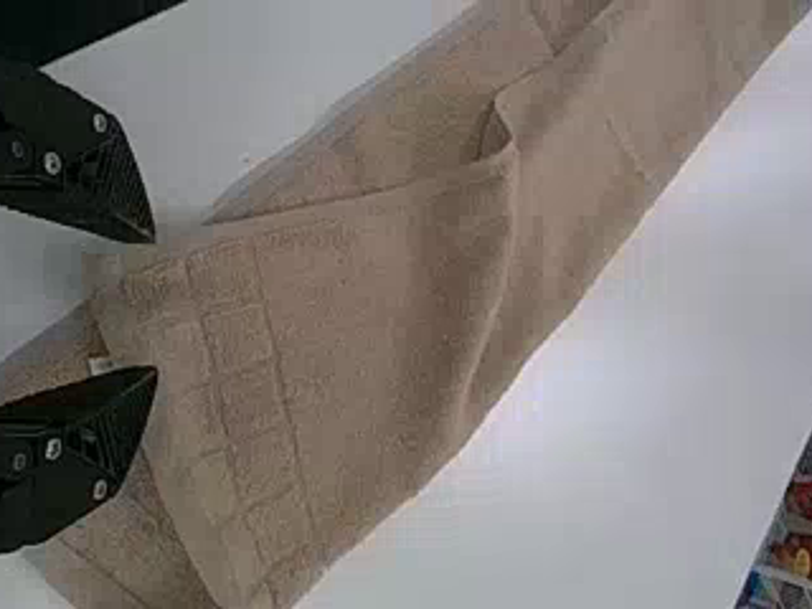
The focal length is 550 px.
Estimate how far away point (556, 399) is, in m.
0.372
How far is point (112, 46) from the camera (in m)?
0.233
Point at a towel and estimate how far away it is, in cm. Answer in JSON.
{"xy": [338, 320], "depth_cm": 27.5}
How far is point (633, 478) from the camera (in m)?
0.412
